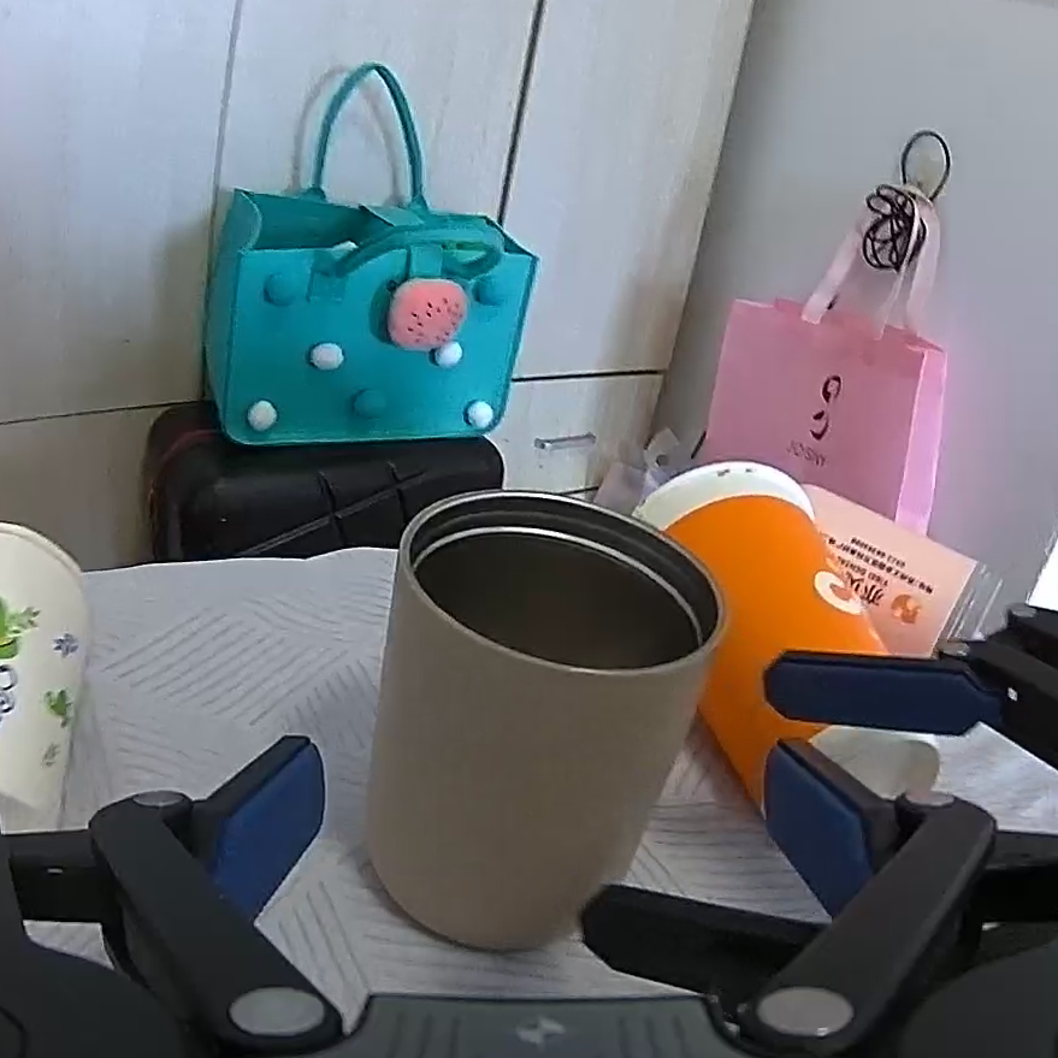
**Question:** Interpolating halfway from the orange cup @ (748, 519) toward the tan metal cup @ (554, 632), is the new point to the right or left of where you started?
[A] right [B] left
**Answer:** [B] left

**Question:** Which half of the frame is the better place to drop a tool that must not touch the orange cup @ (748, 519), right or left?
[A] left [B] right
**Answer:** [A] left

